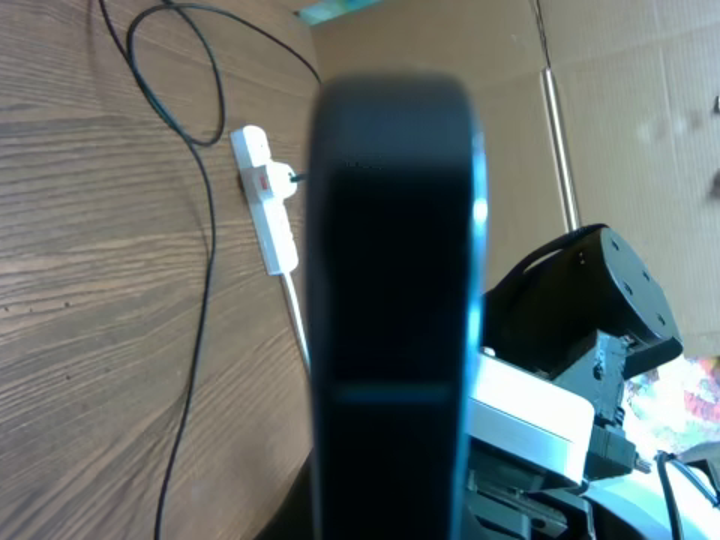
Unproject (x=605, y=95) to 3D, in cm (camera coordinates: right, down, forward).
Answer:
(45.5, -32.4, 87.5)

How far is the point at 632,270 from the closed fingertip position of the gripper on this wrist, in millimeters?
176

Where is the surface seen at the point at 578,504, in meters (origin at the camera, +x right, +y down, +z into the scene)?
(0.085, 0.091, 0.184)

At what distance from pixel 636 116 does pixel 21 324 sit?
3.158 ft

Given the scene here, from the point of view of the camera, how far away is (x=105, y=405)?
16.54 inches

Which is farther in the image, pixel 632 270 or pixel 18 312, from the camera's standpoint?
pixel 18 312

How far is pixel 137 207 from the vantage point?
49.1cm

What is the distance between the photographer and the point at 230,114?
2.218 ft

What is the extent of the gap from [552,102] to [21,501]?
95.1cm

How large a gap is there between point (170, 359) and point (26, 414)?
0.15 metres

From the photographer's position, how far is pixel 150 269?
1.619 feet

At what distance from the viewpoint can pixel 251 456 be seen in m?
0.58

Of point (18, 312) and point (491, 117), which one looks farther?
point (491, 117)

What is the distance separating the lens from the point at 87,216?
0.44 metres

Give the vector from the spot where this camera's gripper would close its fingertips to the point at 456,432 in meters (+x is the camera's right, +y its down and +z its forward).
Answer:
(0.007, -0.015, -0.040)

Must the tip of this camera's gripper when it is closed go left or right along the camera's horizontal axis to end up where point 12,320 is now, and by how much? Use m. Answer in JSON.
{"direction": "left", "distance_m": 0.254}

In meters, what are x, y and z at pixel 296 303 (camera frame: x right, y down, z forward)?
(-0.094, 0.051, 0.740)

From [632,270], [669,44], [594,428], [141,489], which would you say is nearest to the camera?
[594,428]

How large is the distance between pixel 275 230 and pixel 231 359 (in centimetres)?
19.2

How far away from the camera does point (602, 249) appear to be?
204mm

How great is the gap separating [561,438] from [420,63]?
96.0 cm

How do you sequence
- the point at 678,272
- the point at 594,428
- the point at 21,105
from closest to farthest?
1. the point at 594,428
2. the point at 21,105
3. the point at 678,272

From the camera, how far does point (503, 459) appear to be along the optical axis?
0.13 m

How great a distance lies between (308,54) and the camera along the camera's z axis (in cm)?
98.0

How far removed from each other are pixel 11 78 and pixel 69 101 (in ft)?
0.16

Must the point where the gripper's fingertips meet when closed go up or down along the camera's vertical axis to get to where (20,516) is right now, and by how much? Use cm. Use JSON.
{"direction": "down", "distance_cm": 13.5}
